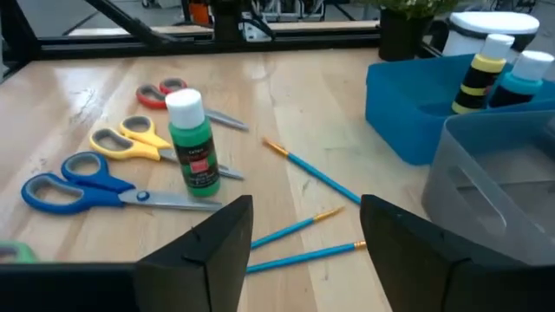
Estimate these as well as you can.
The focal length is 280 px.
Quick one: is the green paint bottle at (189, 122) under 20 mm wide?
No
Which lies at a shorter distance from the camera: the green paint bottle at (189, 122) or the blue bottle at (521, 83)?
the green paint bottle
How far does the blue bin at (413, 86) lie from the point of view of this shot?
The blue bin at (413, 86) sits about 375 mm away.
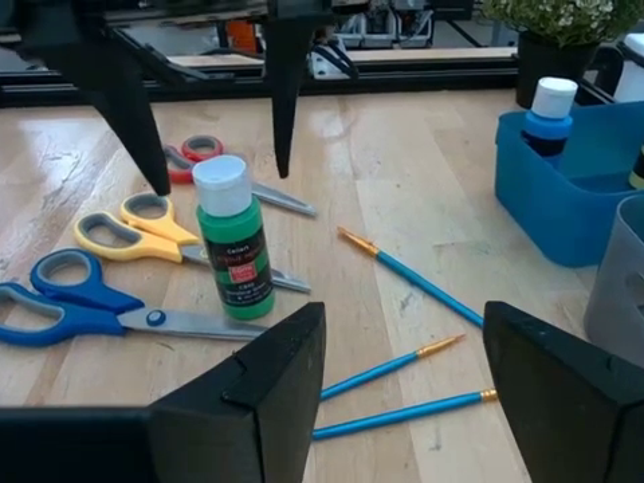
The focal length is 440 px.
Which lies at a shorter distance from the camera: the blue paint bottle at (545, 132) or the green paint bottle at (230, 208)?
the green paint bottle
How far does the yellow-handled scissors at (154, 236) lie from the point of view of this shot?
The yellow-handled scissors at (154, 236) sits about 317 mm away.
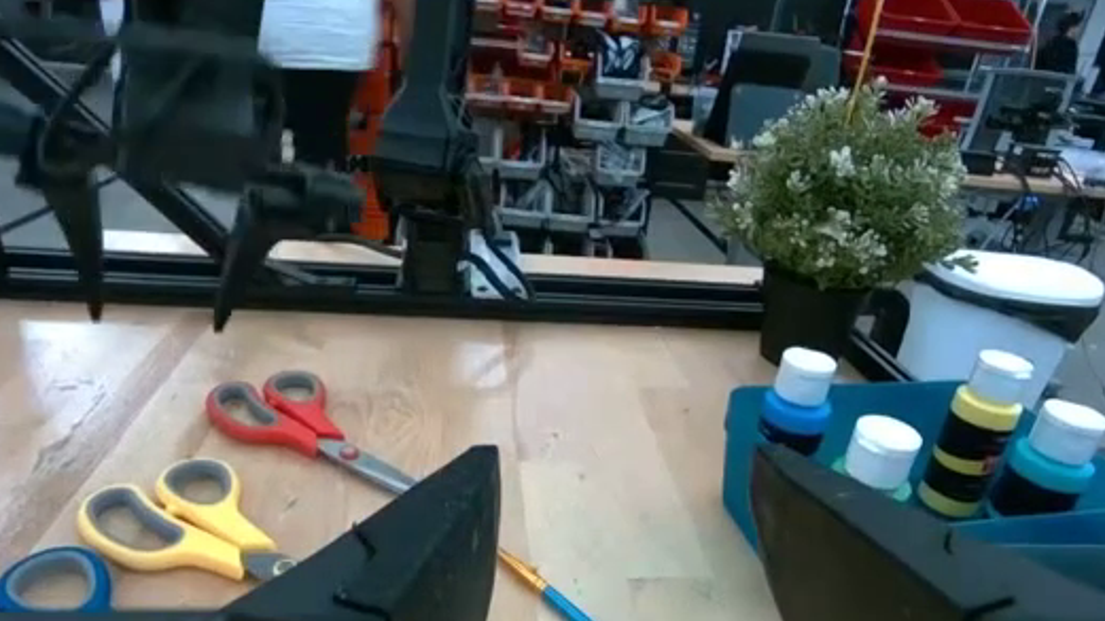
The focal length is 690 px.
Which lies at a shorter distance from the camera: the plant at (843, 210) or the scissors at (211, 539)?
the scissors
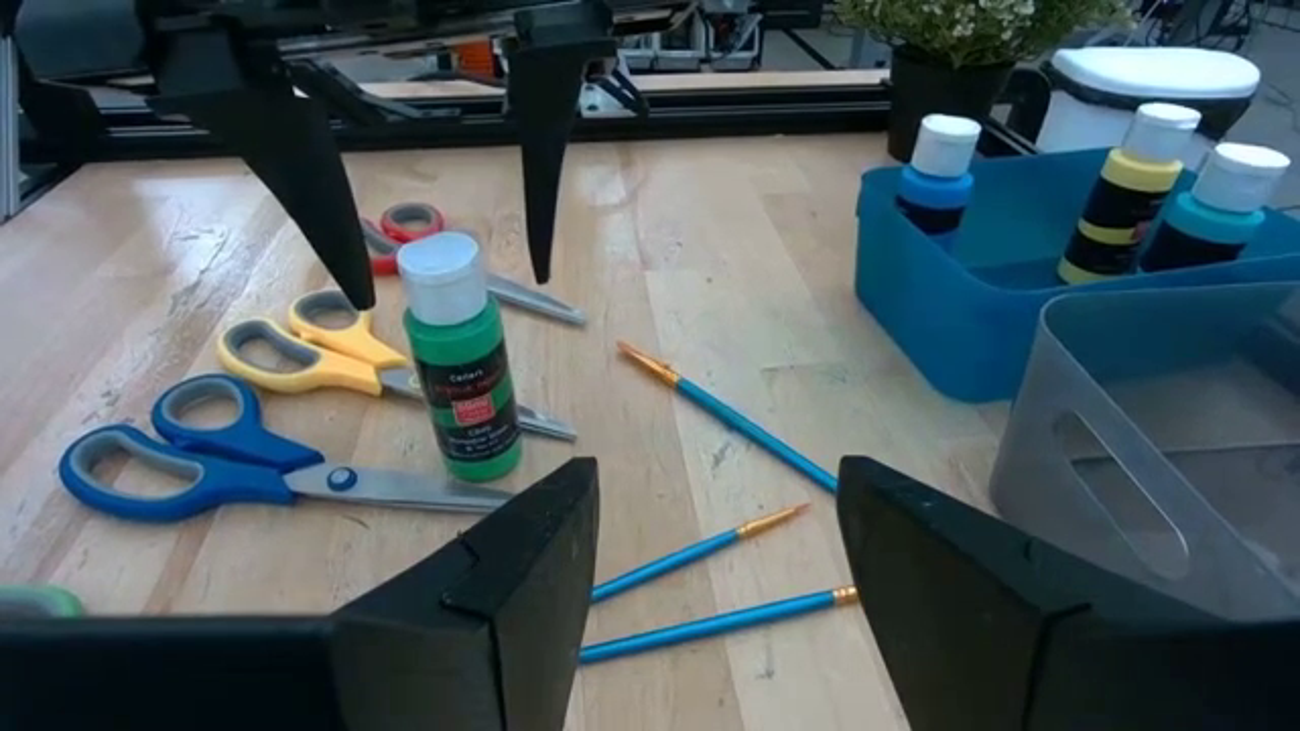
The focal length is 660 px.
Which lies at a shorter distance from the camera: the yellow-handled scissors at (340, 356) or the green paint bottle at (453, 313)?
the green paint bottle
